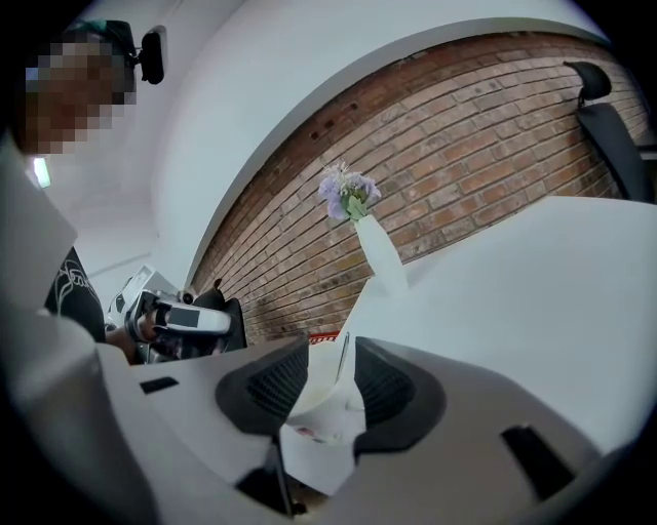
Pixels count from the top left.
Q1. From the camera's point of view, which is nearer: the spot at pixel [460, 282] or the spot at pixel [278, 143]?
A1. the spot at pixel [460, 282]

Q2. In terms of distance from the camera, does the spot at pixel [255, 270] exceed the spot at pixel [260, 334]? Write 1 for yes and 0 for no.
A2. 0

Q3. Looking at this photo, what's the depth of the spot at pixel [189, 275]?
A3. 136.3 centimeters

